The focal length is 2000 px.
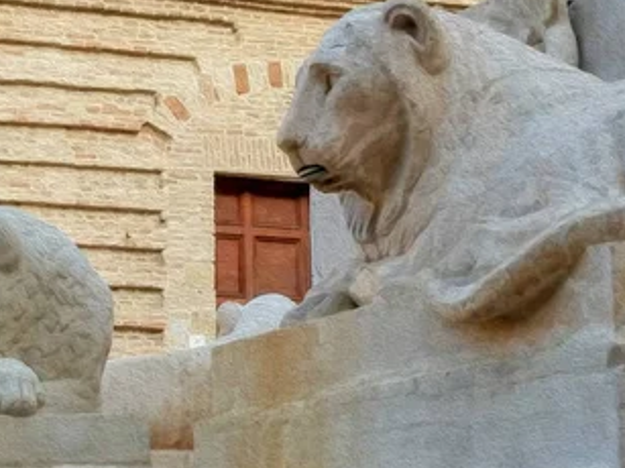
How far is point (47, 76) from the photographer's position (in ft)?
50.5

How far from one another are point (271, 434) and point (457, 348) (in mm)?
662

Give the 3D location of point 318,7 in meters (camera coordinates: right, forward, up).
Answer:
(0.05, 16.11, 1.83)

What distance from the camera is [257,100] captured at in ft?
52.1

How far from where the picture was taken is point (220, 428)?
4441mm

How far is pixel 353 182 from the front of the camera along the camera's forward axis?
4355 mm

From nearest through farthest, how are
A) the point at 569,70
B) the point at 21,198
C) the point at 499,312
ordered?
1. the point at 499,312
2. the point at 569,70
3. the point at 21,198

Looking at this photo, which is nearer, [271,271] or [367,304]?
[367,304]

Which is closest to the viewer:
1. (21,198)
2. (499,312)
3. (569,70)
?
(499,312)

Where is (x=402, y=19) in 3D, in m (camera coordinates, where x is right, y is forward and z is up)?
(0.19, 4.20, 0.45)

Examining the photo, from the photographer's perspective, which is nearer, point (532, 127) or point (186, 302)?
point (532, 127)

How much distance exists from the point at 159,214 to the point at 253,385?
1118cm

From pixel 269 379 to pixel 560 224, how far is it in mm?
998

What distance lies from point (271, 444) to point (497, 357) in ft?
2.55

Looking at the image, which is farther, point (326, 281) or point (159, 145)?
point (159, 145)

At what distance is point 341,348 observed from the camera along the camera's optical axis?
4.06 m

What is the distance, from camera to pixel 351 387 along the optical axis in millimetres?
3979

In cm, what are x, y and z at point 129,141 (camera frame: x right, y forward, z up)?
(-143, 1558, 72)

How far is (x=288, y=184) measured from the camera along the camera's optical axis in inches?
634

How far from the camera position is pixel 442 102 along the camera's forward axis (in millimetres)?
4193

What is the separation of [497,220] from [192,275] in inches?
461

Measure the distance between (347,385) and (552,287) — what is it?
65 centimetres

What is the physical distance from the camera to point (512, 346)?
3.57 metres
